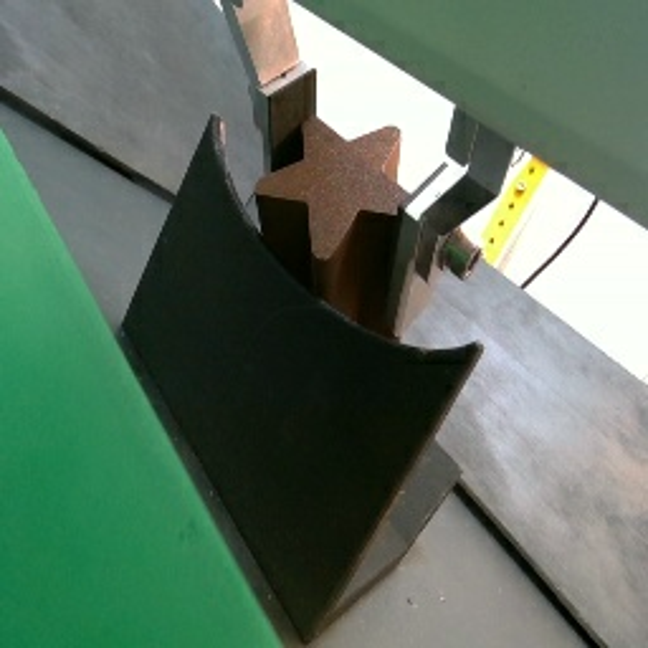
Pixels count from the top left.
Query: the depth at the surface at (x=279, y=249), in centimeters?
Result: 13.5 cm
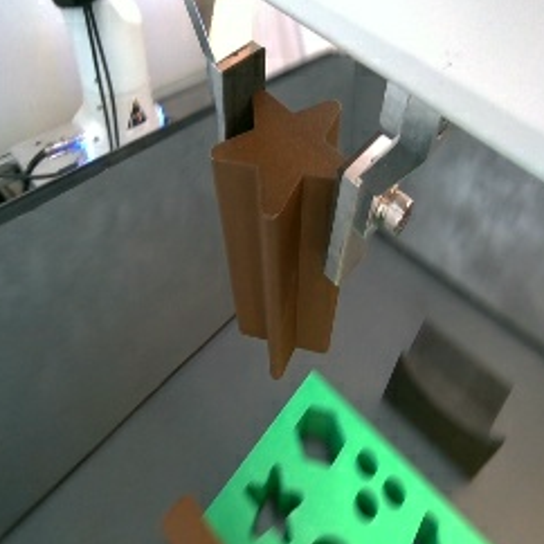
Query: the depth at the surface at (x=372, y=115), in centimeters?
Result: 67.5 cm
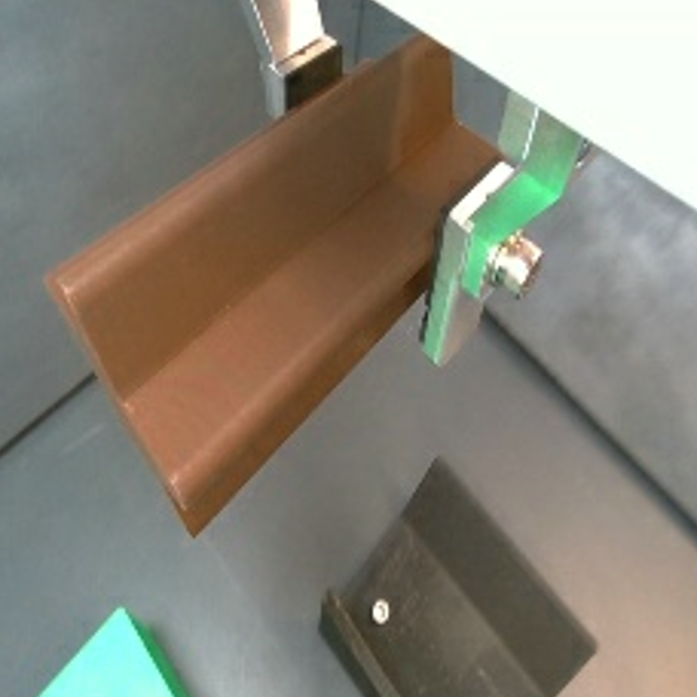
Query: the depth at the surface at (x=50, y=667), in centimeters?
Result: 27.2 cm
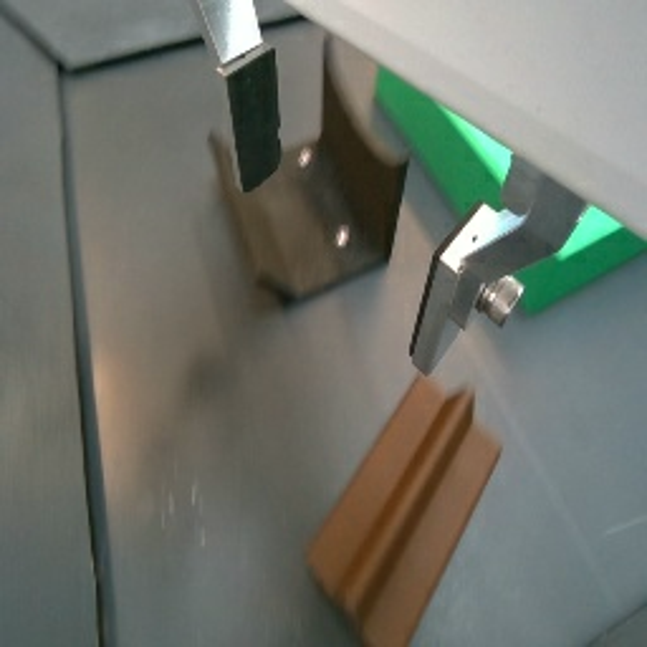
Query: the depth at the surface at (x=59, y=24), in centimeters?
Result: 39.1 cm
